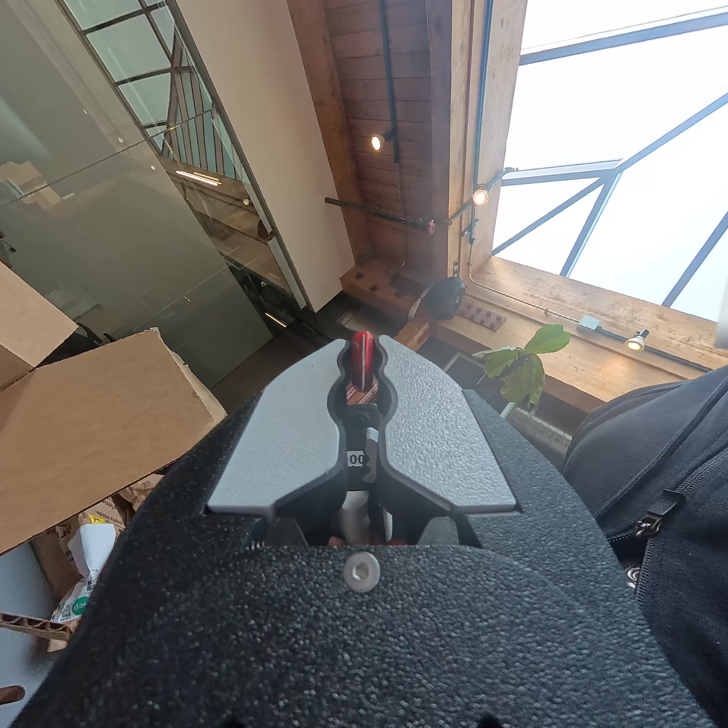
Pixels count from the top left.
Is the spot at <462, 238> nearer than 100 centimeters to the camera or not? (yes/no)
No.
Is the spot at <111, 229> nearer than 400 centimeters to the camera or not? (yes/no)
Yes.
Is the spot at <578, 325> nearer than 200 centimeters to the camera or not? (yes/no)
No.
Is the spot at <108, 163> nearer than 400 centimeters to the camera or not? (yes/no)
Yes.
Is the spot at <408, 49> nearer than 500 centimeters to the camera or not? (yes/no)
Yes.
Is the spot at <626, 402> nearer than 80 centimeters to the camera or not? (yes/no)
Yes.
